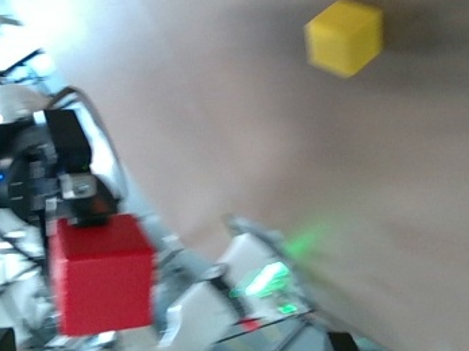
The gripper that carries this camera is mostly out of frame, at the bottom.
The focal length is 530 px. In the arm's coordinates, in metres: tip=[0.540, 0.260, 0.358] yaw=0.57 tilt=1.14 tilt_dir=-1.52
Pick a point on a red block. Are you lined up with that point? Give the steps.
Red block: at (102, 274)
Spot straight below the gripper: right of the picture
Offset right in the picture ≈ -0.082 m
Offset up in the picture ≈ -0.126 m
Picture right, in the arm's axes = (cos(yaw), sin(yaw)) = (cos(0.57), sin(0.57)) = (0.842, 0.540)
Picture up, in the arm's axes = (-sin(yaw), cos(yaw)) = (-0.540, 0.842)
Move = offset right * picture right + offset up * picture up = -0.082 * (0.842, 0.540) + (-0.126) * (-0.540, 0.842) = (-0.001, -0.150) m
New position = tip + move = (0.540, 0.260) + (-0.001, -0.150) = (0.539, 0.110) m
Length of the move = sqrt((-0.001)^2 + (-0.150)^2) = 0.150 m
Lined up (within 0.02 m)? 0.150 >= 0.02, so no
